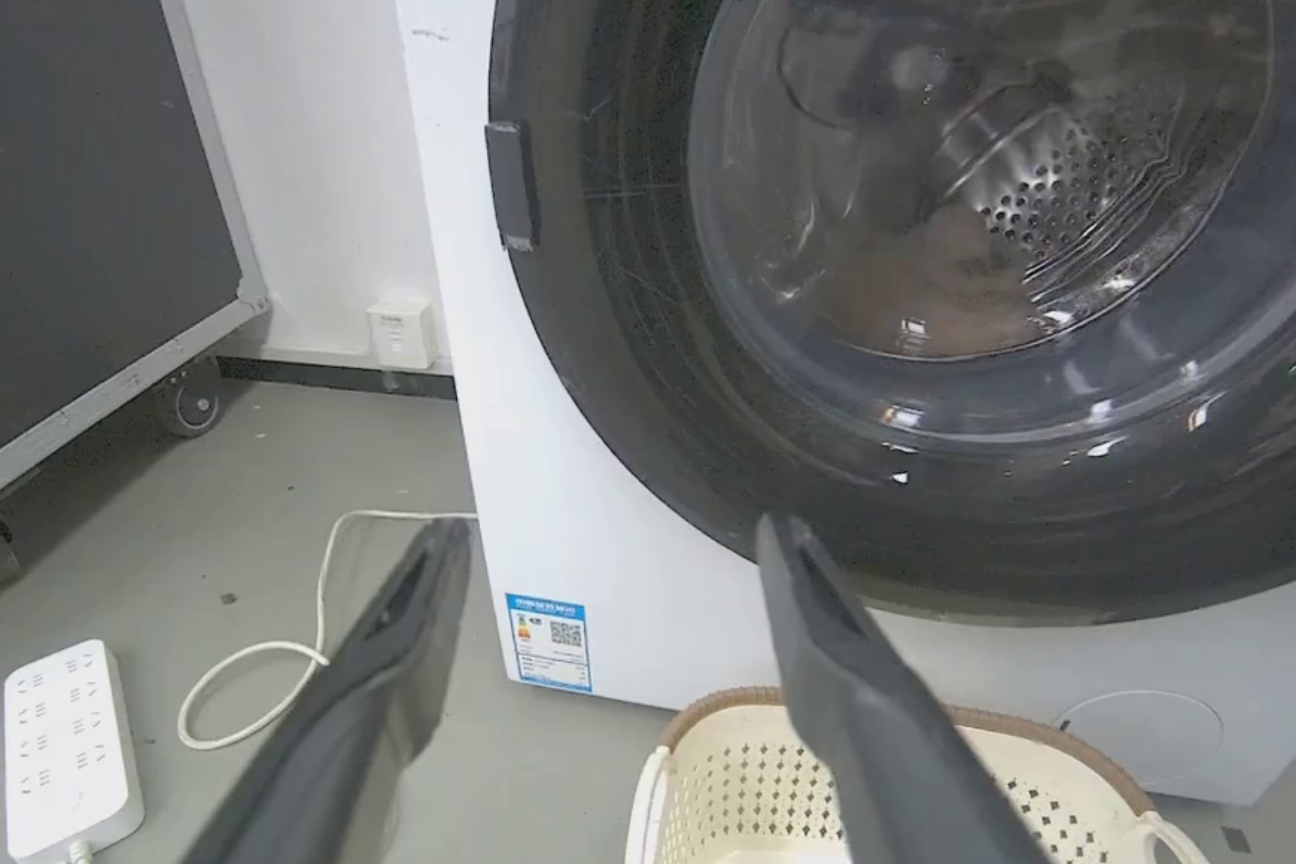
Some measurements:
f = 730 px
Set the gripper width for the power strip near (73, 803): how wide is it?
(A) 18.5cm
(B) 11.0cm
(B) 11.0cm
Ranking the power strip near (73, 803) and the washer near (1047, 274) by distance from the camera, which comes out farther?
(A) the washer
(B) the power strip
(B) the power strip
